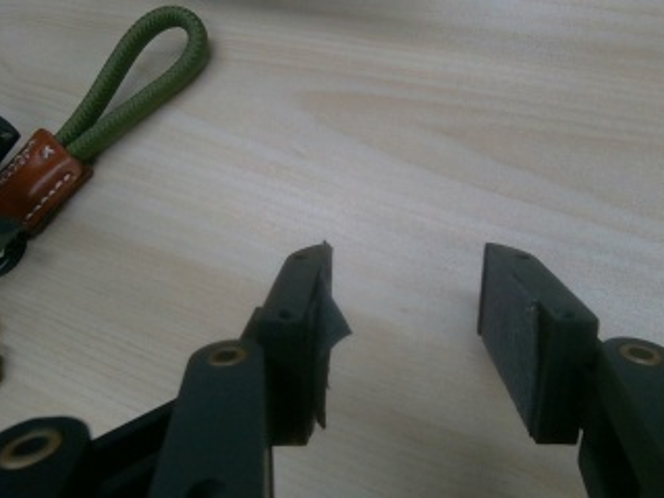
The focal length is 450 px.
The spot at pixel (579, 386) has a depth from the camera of 69 millimetres.
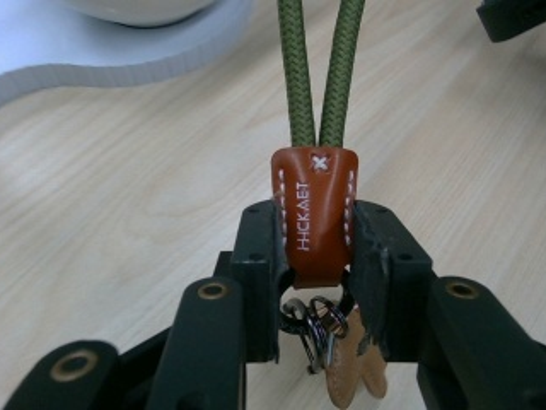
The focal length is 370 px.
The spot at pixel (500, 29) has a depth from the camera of 197 millimetres.
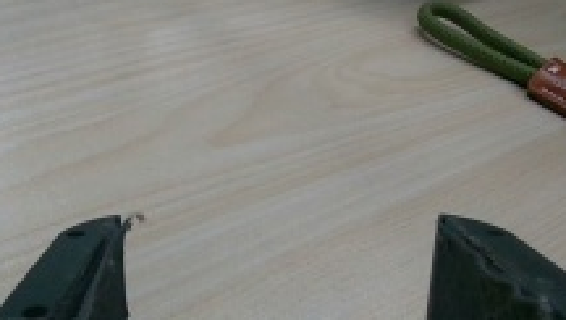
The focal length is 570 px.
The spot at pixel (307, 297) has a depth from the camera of 155 millimetres.
